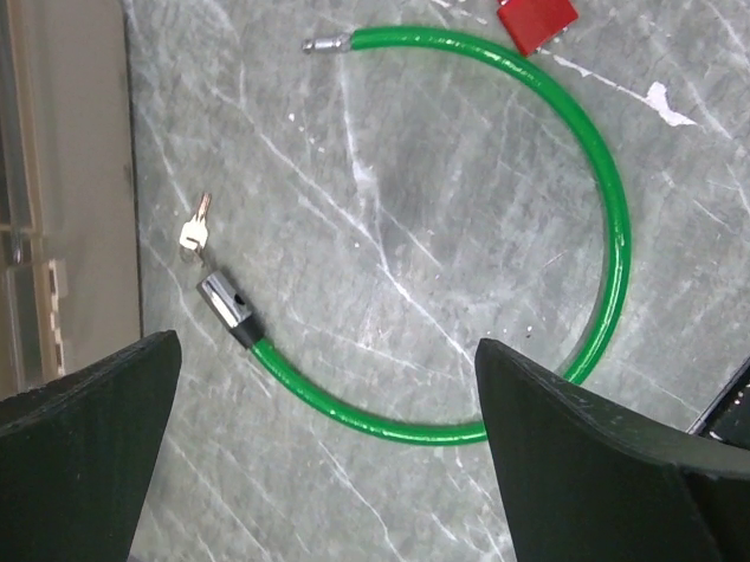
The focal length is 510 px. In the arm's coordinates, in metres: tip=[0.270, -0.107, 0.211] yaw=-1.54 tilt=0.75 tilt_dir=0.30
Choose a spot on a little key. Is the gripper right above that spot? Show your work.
Little key: at (195, 231)
Spot straight below the gripper: (412, 263)
Gap right in the image ≈ -0.158 m
Gap up in the image ≈ 0.018 m
Image right, in the arm's axes = (cos(yaw), sin(yaw)) = (cos(-1.54), sin(-1.54)) = (0.031, -1.000)
Image up, in the arm's axes = (-sin(yaw), cos(yaw)) = (1.000, 0.031)
Move = gap right × image right + gap up × image up = -0.158 × (0.031, -1.000) + 0.018 × (1.000, 0.031) = (0.013, 0.159) m
Target = tip + move = (0.270, -0.107) + (0.013, 0.159) = (0.283, 0.052) m
Length of the move = √(0.013² + 0.159²) = 0.160 m
Lined up (within 0.02 m)? 0.160 ≥ 0.02, so no
